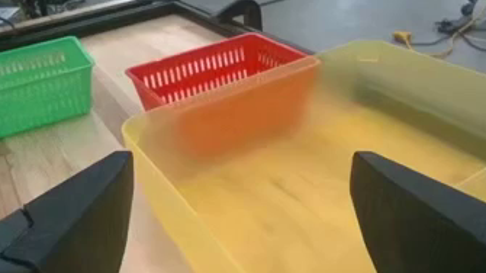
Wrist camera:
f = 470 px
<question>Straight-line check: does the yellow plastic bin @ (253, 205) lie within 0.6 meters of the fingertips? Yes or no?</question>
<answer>yes</answer>
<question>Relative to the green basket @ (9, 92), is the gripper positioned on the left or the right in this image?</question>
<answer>right</answer>
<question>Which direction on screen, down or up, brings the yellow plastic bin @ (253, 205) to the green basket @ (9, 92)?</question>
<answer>up</answer>
